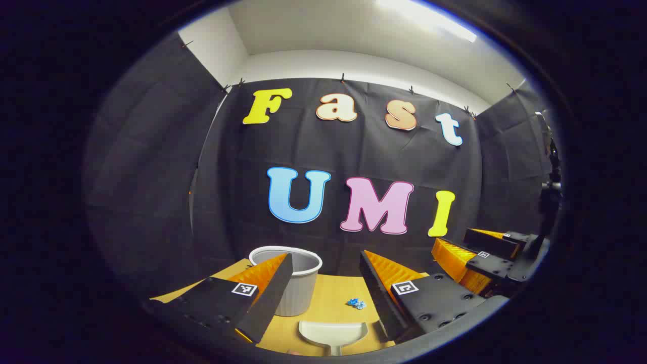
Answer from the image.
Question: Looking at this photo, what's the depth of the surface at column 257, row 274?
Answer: roughly 93 millimetres

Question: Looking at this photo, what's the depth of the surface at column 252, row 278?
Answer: roughly 86 millimetres

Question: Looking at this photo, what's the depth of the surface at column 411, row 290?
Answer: roughly 56 millimetres

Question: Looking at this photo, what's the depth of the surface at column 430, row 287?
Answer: roughly 53 millimetres

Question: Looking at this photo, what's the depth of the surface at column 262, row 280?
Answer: roughly 84 millimetres

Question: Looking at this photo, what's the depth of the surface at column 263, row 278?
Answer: roughly 87 millimetres

